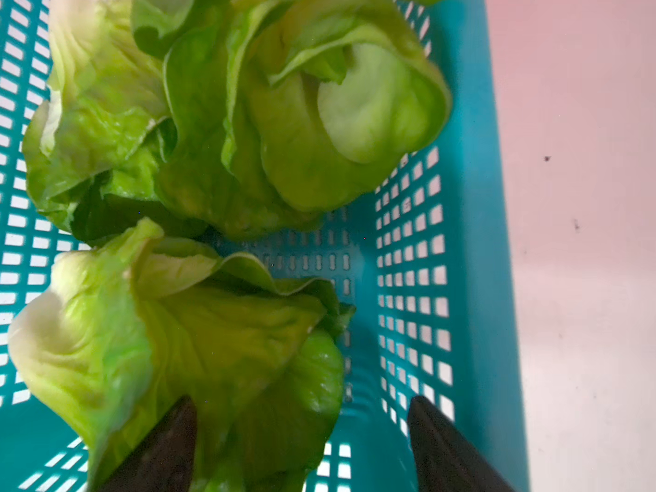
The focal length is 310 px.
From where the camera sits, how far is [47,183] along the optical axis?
12.8 centimetres

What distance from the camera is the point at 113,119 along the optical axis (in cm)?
12.3

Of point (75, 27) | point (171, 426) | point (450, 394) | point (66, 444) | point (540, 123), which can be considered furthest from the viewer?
point (540, 123)

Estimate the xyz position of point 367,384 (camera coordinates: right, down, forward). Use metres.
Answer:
(0.023, 0.078, 0.193)

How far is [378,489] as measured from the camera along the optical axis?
0.148 m

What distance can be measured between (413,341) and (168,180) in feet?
0.399

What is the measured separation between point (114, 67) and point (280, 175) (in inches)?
3.63

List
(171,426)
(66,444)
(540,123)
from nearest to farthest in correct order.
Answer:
(171,426), (66,444), (540,123)

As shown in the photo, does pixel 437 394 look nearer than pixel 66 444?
Yes

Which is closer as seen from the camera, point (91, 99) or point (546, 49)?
point (91, 99)

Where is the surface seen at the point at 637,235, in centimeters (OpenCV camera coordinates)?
(18.0, -0.6, 19.9)

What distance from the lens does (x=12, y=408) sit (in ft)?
0.548

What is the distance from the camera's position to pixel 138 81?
12.8cm

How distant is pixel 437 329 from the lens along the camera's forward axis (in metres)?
0.119

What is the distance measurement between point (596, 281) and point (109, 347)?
248mm

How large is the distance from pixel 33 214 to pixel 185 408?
0.182 meters

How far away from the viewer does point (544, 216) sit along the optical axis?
0.671 feet

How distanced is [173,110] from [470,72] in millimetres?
103

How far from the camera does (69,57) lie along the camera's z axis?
145mm

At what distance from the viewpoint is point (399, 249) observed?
15.7 centimetres

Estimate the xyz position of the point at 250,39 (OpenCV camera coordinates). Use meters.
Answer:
(-0.023, -0.056, 0.087)

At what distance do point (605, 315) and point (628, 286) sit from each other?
0.020 meters

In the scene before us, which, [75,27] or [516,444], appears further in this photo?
[75,27]
